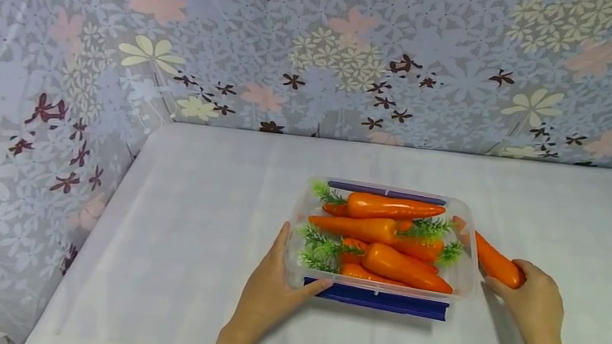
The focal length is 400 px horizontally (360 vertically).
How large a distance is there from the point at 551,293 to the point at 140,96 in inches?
28.59

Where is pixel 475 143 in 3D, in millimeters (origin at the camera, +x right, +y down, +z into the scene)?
(328, -61, 752)

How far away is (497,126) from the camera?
67.3 cm

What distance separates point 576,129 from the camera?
2.174 ft

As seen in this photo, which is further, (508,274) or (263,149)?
(263,149)

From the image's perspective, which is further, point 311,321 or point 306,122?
point 306,122

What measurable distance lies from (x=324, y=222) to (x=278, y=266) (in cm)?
12.8

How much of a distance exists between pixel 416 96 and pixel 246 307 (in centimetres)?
43.1

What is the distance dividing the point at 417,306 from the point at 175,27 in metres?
0.55

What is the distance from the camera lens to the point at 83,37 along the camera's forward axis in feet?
1.72

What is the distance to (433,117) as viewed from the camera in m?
0.69

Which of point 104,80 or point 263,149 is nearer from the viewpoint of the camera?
point 104,80

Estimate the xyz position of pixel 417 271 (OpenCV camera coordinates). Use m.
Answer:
(0.156, 0.153, 0.572)

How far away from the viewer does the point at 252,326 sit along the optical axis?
0.50 m

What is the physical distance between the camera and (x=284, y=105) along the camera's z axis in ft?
2.37

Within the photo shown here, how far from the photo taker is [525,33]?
0.51 meters

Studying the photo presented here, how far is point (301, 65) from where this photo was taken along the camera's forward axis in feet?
2.02

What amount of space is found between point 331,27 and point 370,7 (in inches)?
2.55

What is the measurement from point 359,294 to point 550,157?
0.53 metres

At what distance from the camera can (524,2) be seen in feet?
1.52

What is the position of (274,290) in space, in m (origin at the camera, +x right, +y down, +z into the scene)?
(-0.038, 0.161, 0.524)
